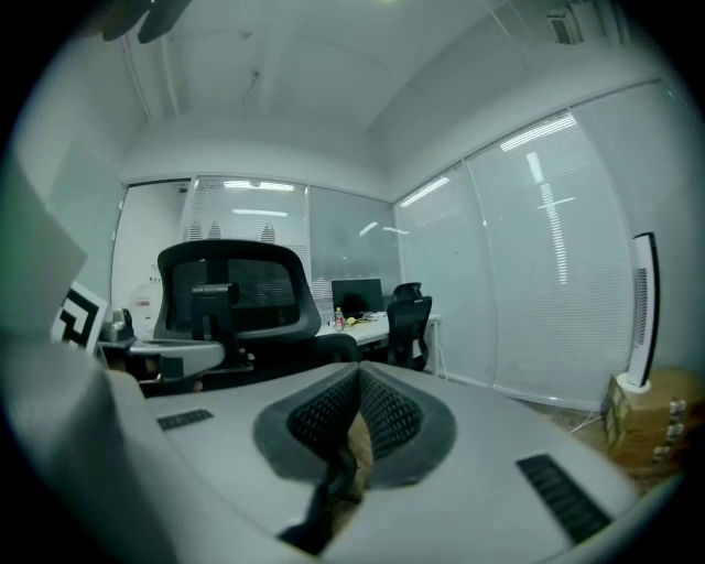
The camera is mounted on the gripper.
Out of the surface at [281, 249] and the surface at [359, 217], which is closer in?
surface at [281, 249]

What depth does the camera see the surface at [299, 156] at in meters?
1.75

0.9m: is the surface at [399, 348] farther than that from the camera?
yes

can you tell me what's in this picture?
it's a fisheye view of a small office with glass walls and blinds, black mesh chairs, a white desk with a monitor, and a tall white fan on a cardboard box, with pale gripper parts up close.

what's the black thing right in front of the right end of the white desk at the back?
it's a black office chair.

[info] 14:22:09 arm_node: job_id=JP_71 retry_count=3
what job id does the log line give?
the job id is JP_71.

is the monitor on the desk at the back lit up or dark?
the monitor's screen is dark.

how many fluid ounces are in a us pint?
there are 16 us fluid ounces in a us pint.

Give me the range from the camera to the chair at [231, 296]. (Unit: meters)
0.22

